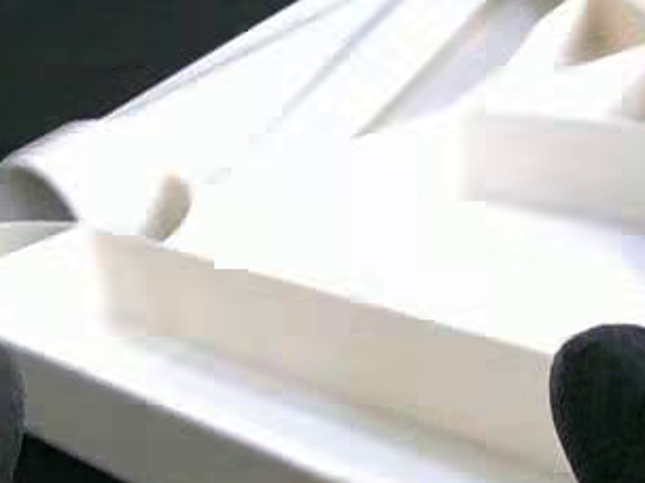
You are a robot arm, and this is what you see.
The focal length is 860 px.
<question>From the viewpoint of this shot, is pixel (342, 380) under 130 millimeters away? True or false?</question>
<answer>false</answer>
<question>Depth reading at pixel (257, 448)?</question>
<answer>170 millimeters</answer>
<question>Work out how far pixel (138, 390) is from the camera's viewpoint.</question>
<answer>186 millimeters</answer>
